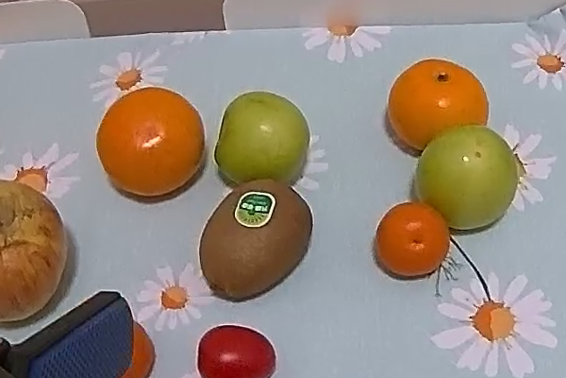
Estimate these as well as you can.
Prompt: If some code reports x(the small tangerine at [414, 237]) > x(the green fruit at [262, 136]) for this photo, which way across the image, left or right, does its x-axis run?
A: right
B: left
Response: A

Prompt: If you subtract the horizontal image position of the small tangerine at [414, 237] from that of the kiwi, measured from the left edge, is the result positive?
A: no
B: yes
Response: A

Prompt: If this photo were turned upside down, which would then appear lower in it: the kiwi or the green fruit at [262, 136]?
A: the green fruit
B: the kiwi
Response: A

